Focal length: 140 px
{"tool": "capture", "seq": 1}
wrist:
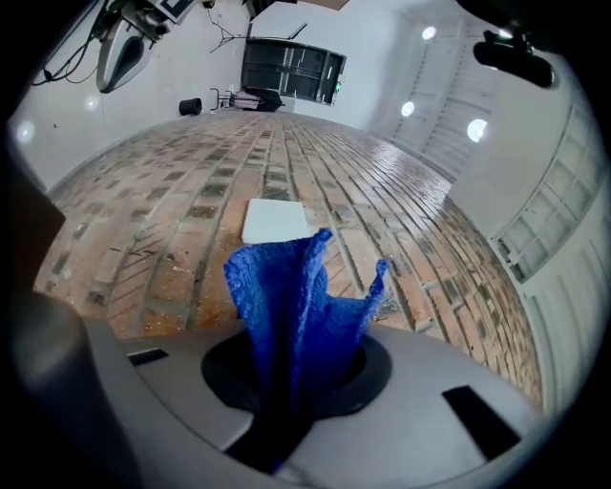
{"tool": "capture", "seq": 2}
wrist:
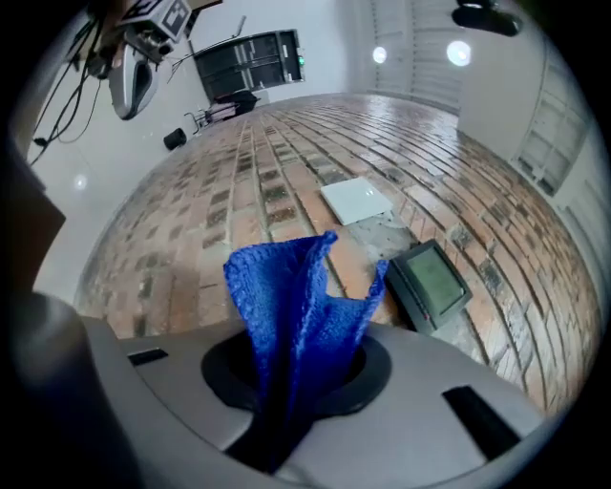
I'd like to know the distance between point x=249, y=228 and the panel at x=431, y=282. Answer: Approximately 256 mm.
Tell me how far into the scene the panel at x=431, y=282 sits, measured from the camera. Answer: Its depth is about 121 mm.
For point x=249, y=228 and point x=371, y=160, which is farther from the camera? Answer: Probably point x=371, y=160.
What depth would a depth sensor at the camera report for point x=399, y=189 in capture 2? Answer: It's roughly 229 mm from the lens.
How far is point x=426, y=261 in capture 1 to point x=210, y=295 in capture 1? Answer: It comes to 347 mm.
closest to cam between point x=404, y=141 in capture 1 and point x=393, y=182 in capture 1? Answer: Point x=393, y=182 in capture 1, it seems.
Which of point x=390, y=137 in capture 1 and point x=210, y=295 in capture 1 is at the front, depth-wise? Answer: Point x=210, y=295 in capture 1 is in front.
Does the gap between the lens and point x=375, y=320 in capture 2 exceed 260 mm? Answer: No
